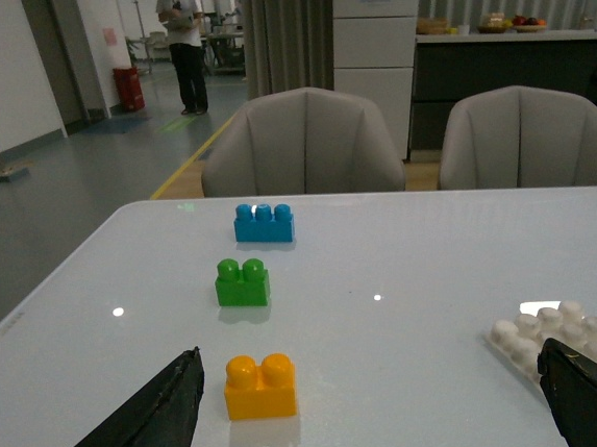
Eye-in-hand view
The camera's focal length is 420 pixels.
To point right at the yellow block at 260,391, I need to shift 6 centimeters to the left and 22 centimeters down.
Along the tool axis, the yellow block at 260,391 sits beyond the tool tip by 19 centimeters.
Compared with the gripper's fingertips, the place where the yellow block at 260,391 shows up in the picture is lower.
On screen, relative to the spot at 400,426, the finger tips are higher.
